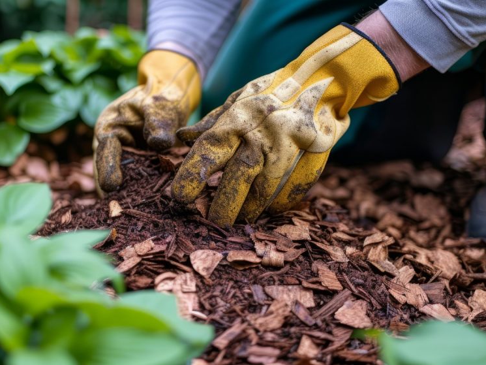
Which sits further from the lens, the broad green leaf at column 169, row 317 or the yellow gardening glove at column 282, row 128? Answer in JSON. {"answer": "yellow gardening glove"}
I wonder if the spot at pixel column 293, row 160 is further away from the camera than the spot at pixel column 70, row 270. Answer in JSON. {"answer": true}
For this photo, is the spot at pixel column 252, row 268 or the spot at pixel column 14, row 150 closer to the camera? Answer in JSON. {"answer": "spot at pixel column 252, row 268"}
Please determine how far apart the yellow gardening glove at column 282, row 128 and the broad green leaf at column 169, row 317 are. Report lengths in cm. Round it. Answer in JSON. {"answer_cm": 25}
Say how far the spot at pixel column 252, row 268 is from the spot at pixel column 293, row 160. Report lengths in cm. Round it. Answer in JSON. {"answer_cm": 11}
